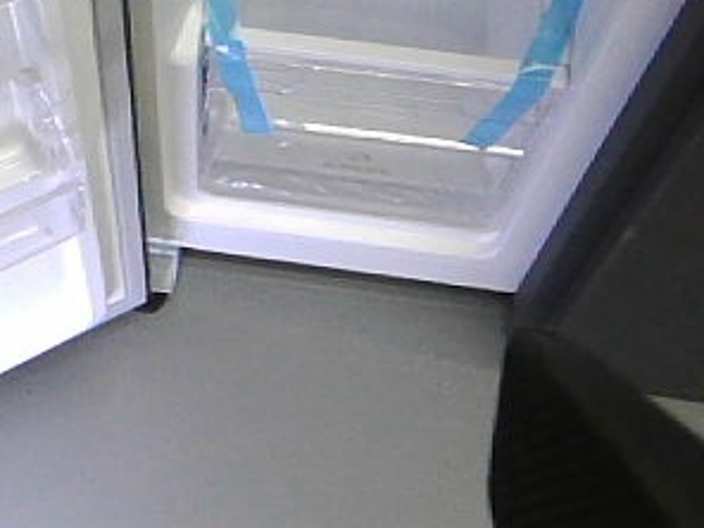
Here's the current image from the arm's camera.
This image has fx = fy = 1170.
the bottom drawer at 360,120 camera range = 40.4 inches
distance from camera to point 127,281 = 42.8 inches
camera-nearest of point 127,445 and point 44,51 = Point 44,51
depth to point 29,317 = 41.2 inches
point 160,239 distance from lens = 45.0 inches
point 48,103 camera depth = 29.2 inches
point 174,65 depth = 36.7 inches
